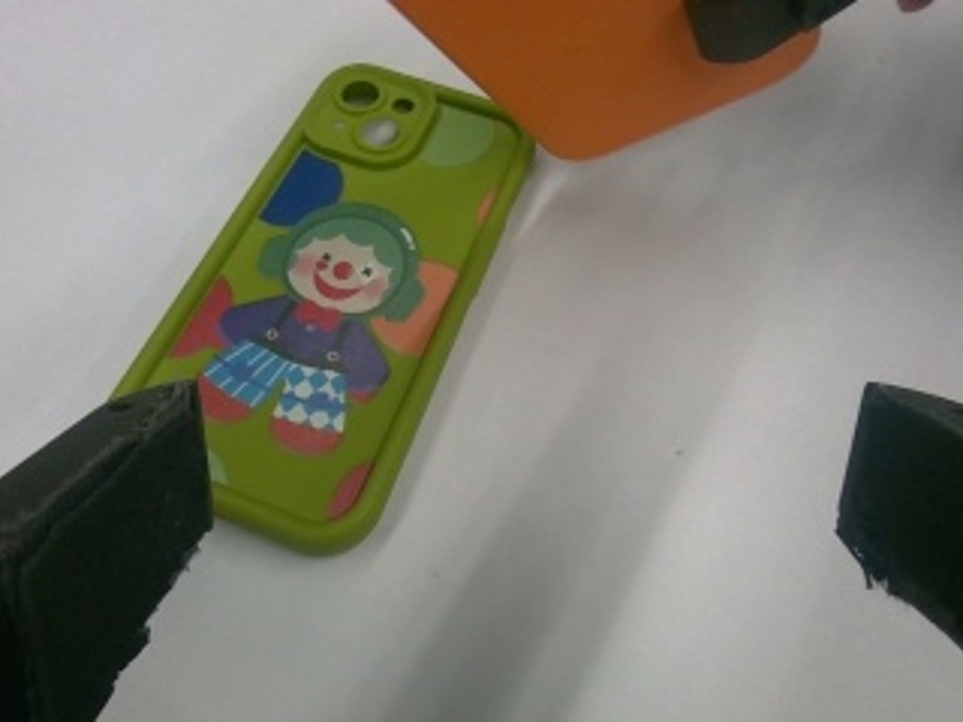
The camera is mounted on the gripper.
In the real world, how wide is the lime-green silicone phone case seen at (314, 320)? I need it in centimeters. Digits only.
7.3
